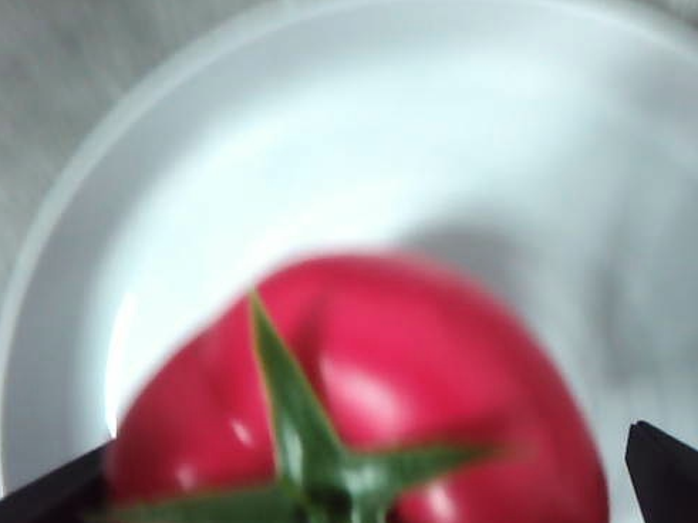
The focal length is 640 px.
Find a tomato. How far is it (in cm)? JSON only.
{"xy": [415, 363], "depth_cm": 8.1}
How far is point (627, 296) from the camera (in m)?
0.14
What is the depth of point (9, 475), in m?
0.14
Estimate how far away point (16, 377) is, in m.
0.14
